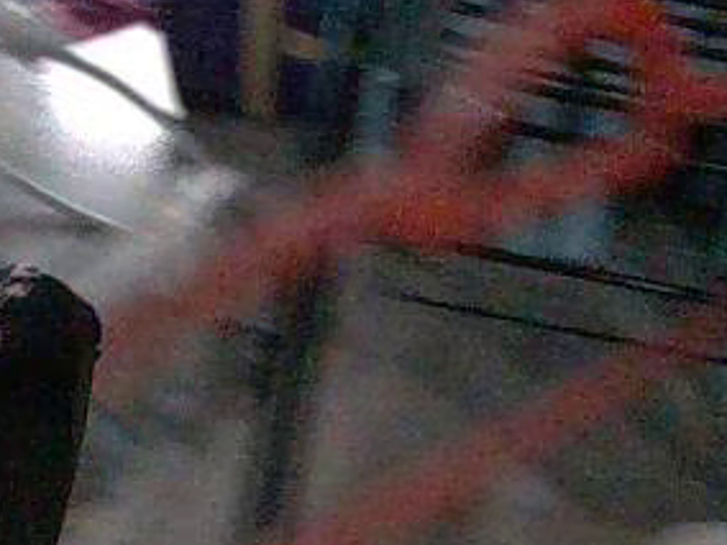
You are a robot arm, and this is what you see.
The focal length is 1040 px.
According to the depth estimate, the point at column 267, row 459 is 0.75 m from the camera.
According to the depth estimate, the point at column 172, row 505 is 0.98 m from the camera.
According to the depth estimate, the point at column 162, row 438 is 1.05 m from the camera.
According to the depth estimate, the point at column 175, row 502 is 0.98 m from the camera.
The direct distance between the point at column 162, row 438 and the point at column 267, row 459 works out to 0.33 m.
